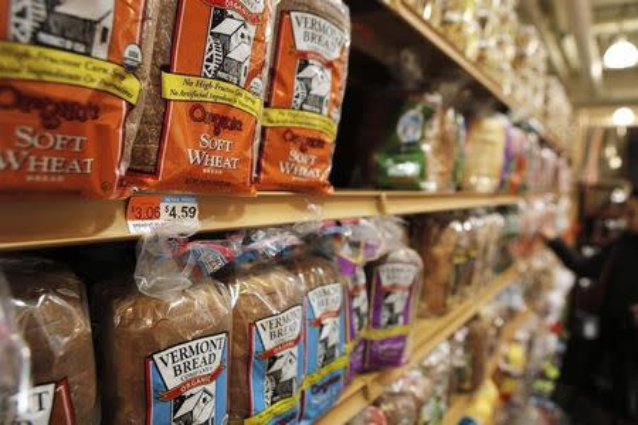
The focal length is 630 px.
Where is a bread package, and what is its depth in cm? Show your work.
Location: (322, 333)
Opposite edges: (321, 257), (323, 412)
Apparent span = √((323 − 321)² + (412 − 257)²) = 155 px
Actual span ≈ 15.1 cm
Distance from the camera = focal length × actual span ÷ apparent span = 630 × 15.1 ÷ 155 = 61.4 cm
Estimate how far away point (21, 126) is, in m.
0.333
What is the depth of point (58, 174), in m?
0.346
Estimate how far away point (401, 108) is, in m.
0.793
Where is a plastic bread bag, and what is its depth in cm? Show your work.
Location: (392, 296)
Opposite edges: (384, 367), (399, 218)
Apparent span = √((399 − 384)² + (367 − 218)²) = 150 px
Actual span ≈ 17.8 cm
Distance from the camera = focal length × actual span ÷ apparent span = 630 × 17.8 ÷ 150 = 74.8 cm
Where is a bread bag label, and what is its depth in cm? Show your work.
Location: (304, 102)
Opposite edges: (291, 189), (315, 14)
Apparent span = √((315 − 291)² + (189 − 14)²) = 177 px
Actual span ≈ 14.4 cm
Distance from the camera = focal length × actual span ÷ apparent span = 630 × 14.4 ÷ 177 = 51.3 cm
